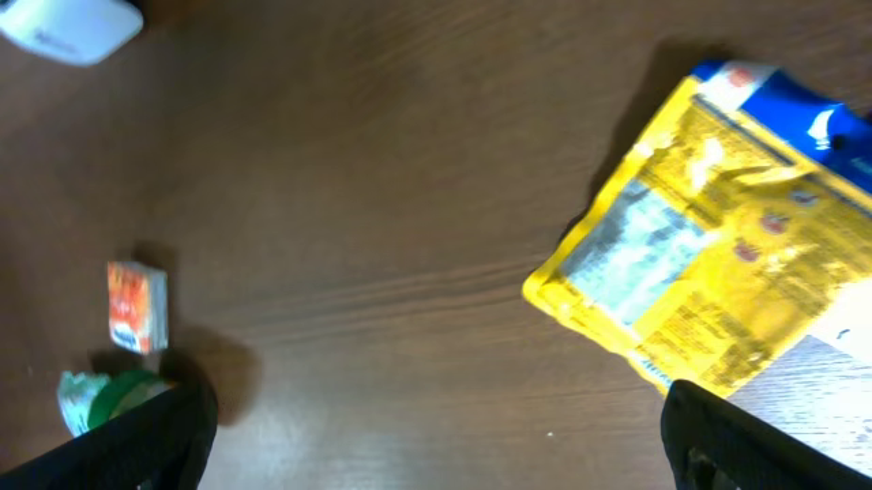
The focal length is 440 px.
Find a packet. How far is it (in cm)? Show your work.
Location: (715, 251)
Edge pixels: (640, 373), (846, 108)
Size in the image = √((846 − 640)² + (373 − 108)²) = 336 px
True size ≈ 16.4 cm
Depth = focal length × true size / size in the image = 440 × 16.4 / 336 = 21.5 cm
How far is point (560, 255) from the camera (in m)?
0.278
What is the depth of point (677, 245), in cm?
23.6
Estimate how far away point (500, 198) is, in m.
0.288
